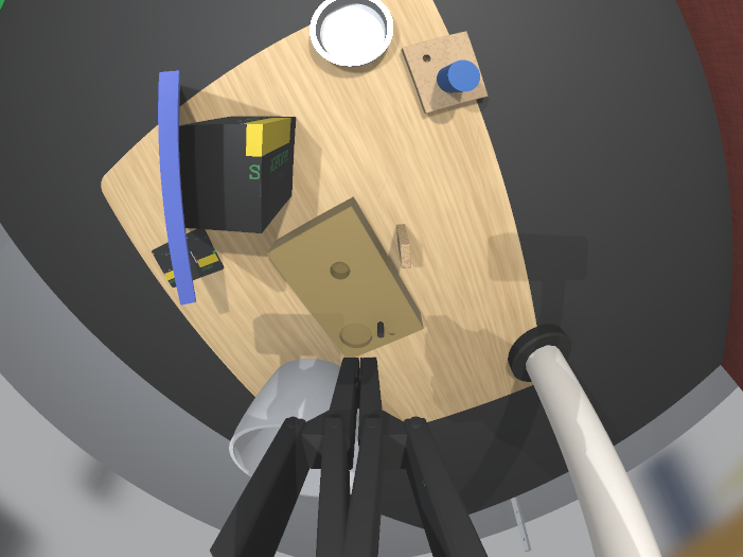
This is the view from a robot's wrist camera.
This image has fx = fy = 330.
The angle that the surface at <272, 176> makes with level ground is 90°.
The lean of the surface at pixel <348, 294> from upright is 90°.
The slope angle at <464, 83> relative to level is 0°.
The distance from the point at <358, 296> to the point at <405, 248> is 3.0 inches.
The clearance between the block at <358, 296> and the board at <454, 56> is 4.0 inches.
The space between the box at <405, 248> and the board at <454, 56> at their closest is 4.3 inches.
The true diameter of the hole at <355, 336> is 1.4 inches.
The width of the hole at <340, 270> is 0.8 inches.
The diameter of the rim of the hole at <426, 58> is 0.3 inches.
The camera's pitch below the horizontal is 60°.
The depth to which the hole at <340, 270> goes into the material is 0.5 inches.
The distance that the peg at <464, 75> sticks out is 1.8 inches.
